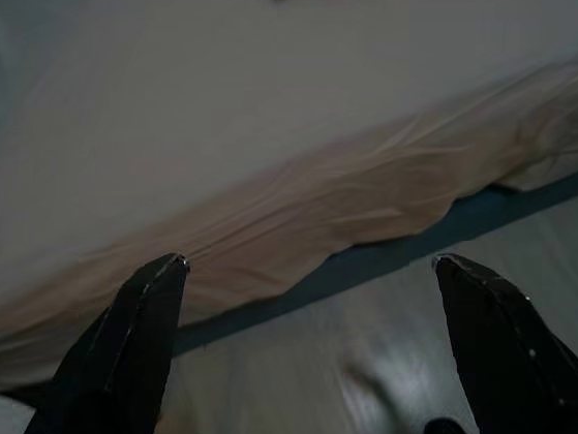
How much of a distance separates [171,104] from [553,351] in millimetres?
373

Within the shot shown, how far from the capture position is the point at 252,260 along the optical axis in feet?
1.429

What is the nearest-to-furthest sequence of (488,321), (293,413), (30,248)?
(488,321) < (30,248) < (293,413)

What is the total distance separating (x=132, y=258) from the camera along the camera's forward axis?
1.226 feet

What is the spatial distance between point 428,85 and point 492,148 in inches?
3.91

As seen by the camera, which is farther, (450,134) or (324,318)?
(324,318)

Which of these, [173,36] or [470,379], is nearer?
[470,379]

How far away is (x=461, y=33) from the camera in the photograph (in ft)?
1.237

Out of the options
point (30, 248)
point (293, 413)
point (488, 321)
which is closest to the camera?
point (488, 321)

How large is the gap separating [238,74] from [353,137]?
12.5 cm

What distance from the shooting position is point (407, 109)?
0.358 meters

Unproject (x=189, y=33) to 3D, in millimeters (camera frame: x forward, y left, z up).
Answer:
(425, 100, 185)

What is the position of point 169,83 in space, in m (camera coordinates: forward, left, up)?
(0.399, 0.114, 0.127)

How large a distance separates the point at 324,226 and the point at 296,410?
0.391 m

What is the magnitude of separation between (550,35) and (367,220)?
22.9 cm

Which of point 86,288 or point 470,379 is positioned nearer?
point 470,379

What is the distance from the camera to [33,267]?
0.349 m

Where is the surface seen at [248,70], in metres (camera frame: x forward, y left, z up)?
(0.391, 0.038, 0.135)

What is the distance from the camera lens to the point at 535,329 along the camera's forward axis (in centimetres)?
7.5

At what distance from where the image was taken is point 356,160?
367 mm

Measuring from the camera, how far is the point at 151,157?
14.33 inches

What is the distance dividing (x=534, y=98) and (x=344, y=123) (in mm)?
168

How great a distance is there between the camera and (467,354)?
93 millimetres
